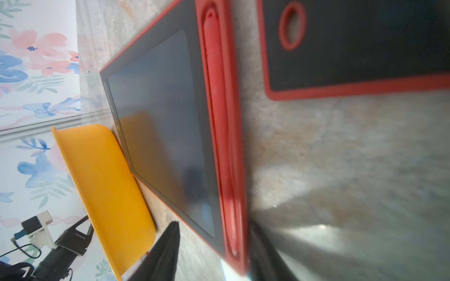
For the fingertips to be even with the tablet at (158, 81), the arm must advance 2 in.
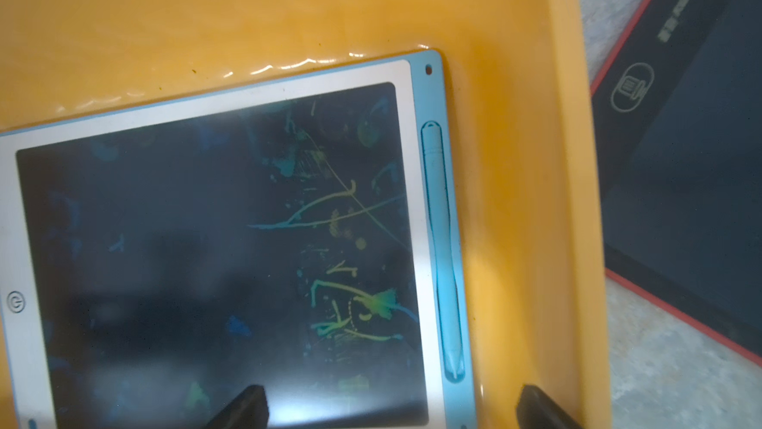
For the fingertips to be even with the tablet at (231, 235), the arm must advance 2 in.
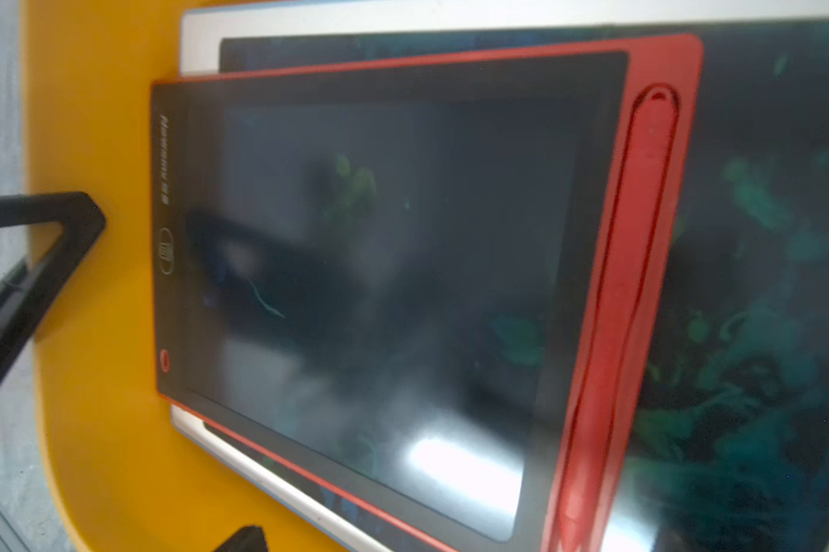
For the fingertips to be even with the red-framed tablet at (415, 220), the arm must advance 2 in.
